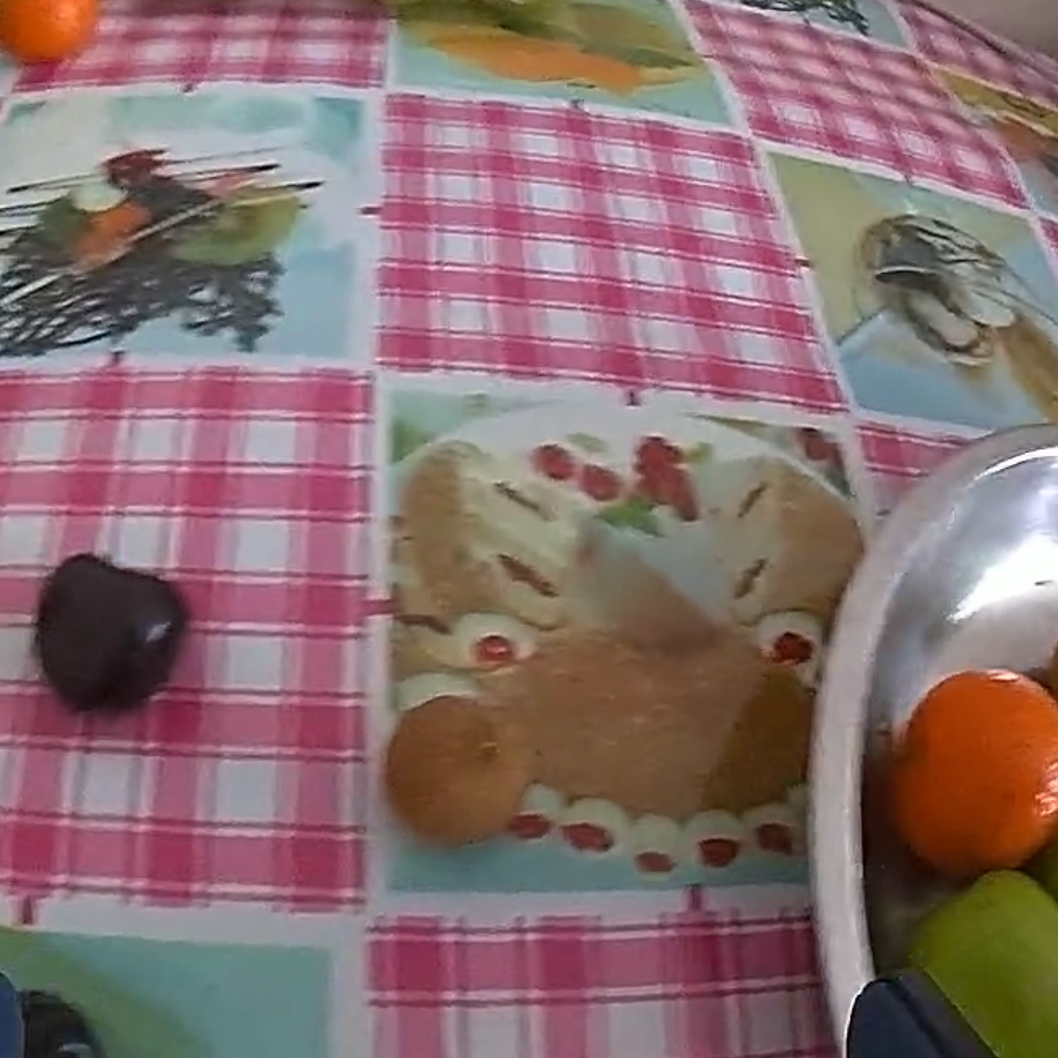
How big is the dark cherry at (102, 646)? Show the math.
Actual span ≈ 2.6 cm
Endpoints: (81, 709), (128, 570)
Span in the image = √((128 - 81)² + (709 - 570)²) = 147 px
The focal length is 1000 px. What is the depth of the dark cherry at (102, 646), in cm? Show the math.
Depth = focal length · actual span / span in the image = 1000 · 2.6 / 147 = 17.7 cm
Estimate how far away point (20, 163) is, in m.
0.251
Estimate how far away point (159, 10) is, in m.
0.293
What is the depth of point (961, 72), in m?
0.357
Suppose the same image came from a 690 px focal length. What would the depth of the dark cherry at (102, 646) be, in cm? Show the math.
Depth = focal length · actual span / span in the image = 690 · 2.6 / 147 = 12.2 cm
